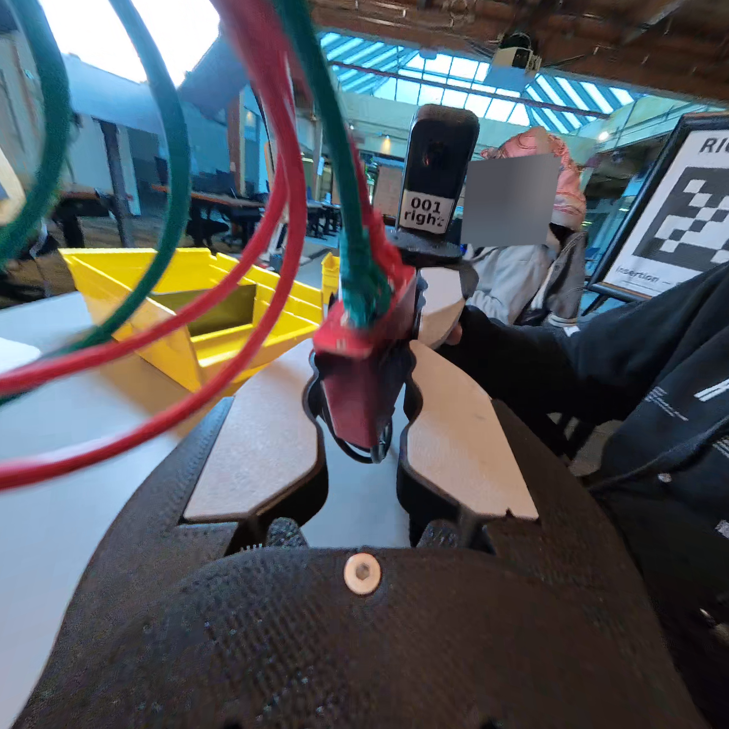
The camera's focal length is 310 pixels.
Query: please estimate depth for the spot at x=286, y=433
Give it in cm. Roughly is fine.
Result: About 8 centimetres.
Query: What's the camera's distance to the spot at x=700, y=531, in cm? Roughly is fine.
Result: About 22 centimetres.
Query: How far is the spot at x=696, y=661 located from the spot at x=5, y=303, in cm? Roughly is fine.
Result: About 288 centimetres.
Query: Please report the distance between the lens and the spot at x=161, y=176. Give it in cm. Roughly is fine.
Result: About 302 centimetres.
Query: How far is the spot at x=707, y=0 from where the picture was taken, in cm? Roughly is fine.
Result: About 304 centimetres.
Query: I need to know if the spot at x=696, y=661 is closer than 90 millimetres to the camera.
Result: No.
